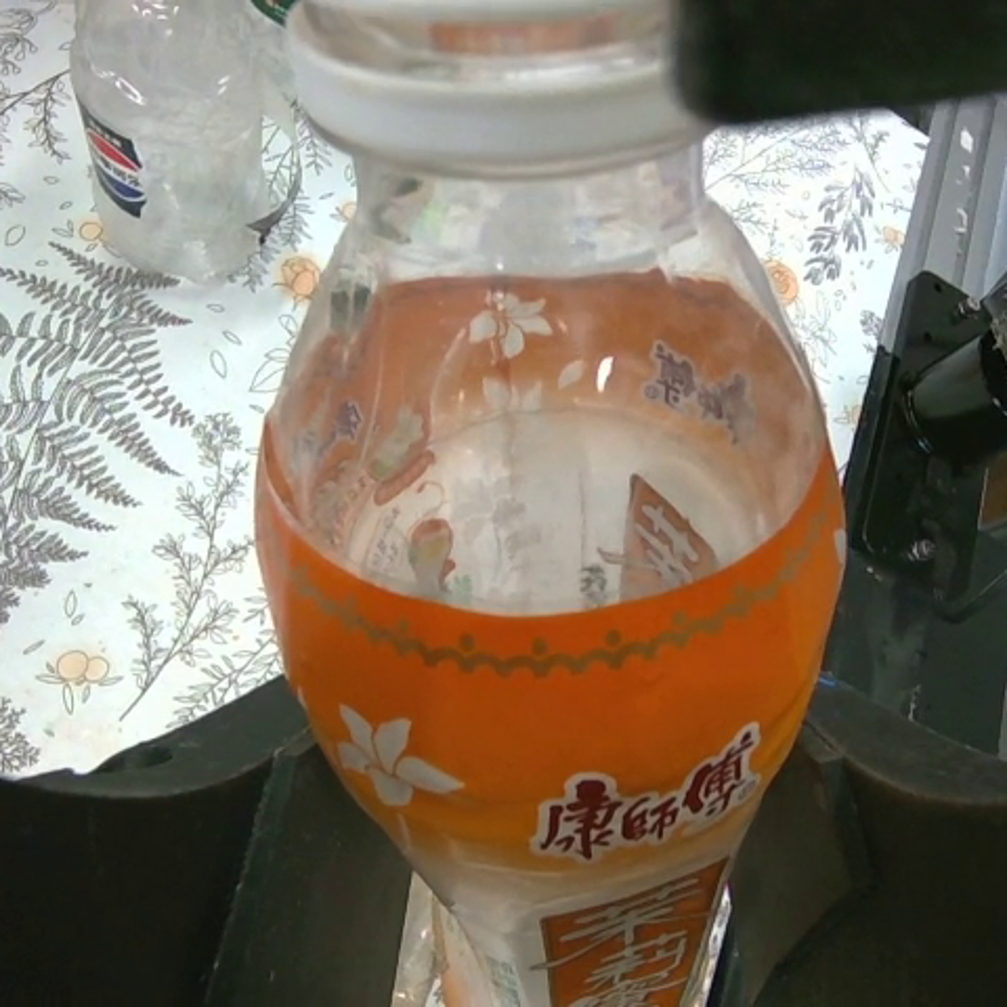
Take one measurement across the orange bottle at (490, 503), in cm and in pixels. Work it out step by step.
Physical span ≈ 5.3 cm
Edge pixels: (259, 503), (838, 503)
Span in the image = 838 - 259 = 579 px
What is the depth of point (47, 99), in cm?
34.6
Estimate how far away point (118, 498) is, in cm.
30.6
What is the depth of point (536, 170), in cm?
6.1
